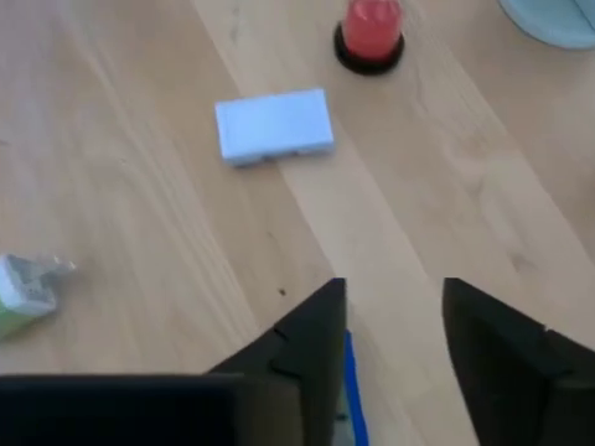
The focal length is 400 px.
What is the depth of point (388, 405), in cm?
20.7
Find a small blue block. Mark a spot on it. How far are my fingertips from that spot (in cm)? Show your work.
Where the fingertips would meet: pixel (393, 292), depth ≈ 10.9 cm
Small blue block: pixel (274, 125), depth ≈ 22.6 cm
Ahead = object depth − fingertip depth = 22.6 − 10.9 = 11.7 cm
Right of the fingertips ≈ -5.5 cm
Down from the fingertips ≈ -7.4 cm
Total distance = √(ahead² + right² + down²) = √(11.7² + (-5.5)² + (-7.4)²) = 14.9 cm
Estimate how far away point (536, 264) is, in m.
0.238
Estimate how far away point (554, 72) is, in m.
0.279
